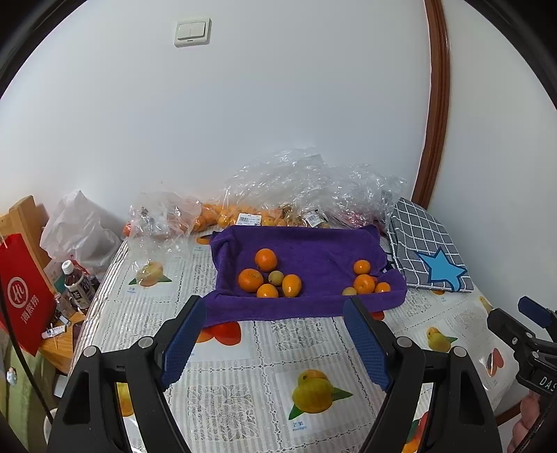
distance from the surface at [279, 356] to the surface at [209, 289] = 16.6 cm
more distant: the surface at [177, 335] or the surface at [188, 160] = The surface at [188, 160]
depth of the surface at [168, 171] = 51.3 cm
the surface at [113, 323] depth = 25.6 cm
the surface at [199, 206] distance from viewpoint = 49.3 cm
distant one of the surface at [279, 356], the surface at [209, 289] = The surface at [209, 289]
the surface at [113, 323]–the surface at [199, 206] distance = 33.2 cm
